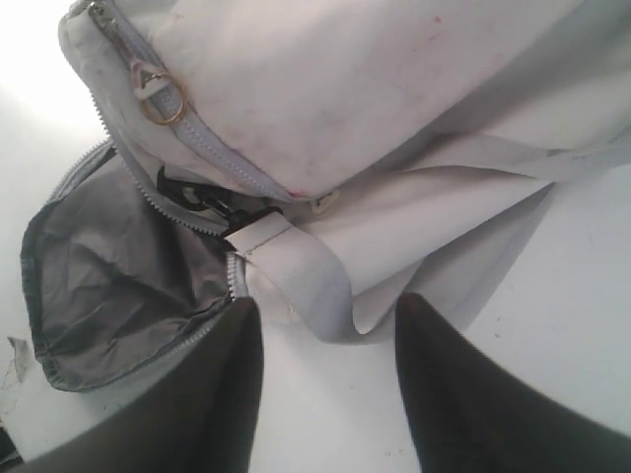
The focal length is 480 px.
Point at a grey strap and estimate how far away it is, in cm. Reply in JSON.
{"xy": [308, 273], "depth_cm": 26.0}
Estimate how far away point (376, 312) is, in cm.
30.3
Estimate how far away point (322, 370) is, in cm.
30.4
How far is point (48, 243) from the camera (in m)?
0.421
